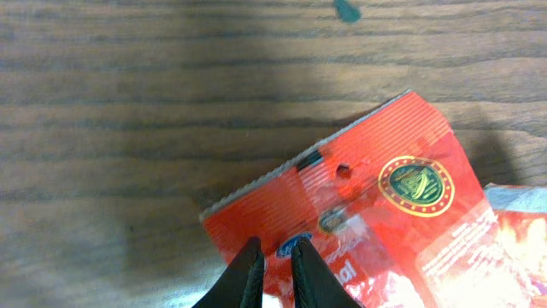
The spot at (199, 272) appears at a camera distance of 11.3 centimeters.
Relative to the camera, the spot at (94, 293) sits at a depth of 10.5 centimeters.
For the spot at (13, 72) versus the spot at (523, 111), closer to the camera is the spot at (13, 72).
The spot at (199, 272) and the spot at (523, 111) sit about 18.9 centimeters from each other.
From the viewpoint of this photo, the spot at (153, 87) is 11.2 centimeters away.
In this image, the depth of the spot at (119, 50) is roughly 11.0 centimeters.
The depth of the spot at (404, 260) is 9.6 centimeters.
